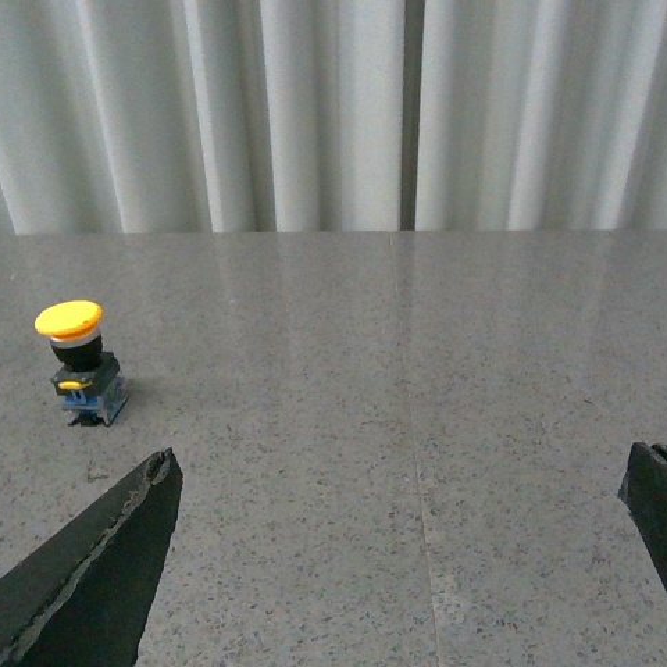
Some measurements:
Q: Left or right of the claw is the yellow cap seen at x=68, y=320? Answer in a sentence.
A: Measured against the claw, the yellow cap seen at x=68, y=320 lies left.
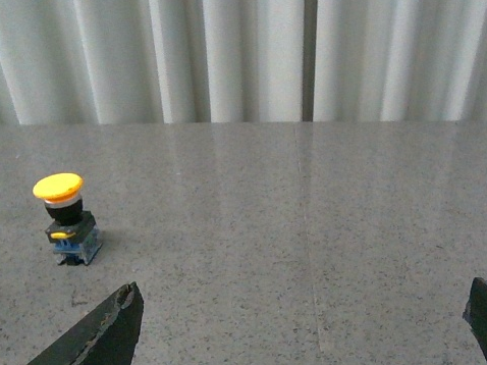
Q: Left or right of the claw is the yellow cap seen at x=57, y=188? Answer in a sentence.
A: Measured against the claw, the yellow cap seen at x=57, y=188 lies left.
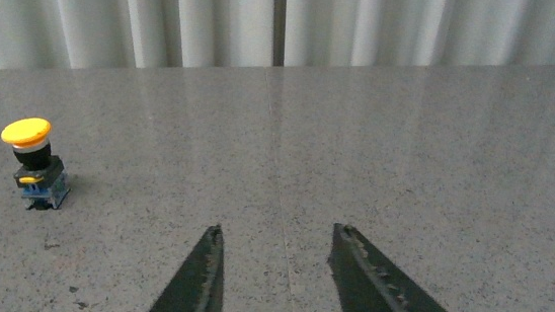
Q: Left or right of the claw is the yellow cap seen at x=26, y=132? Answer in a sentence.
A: Measured against the claw, the yellow cap seen at x=26, y=132 lies left.
